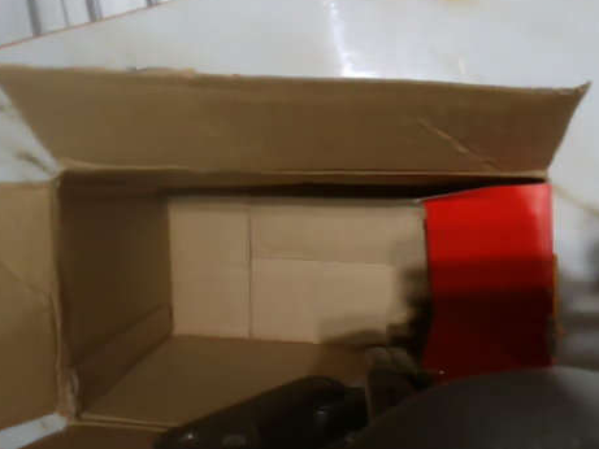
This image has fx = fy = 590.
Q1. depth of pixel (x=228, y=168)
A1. About 25.4 cm.

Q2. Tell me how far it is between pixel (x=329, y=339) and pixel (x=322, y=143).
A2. approx 19.9 cm

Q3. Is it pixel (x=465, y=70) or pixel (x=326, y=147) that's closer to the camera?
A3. That's pixel (x=326, y=147).

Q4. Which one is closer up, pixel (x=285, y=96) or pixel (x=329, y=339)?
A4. The nearer one is pixel (x=285, y=96).

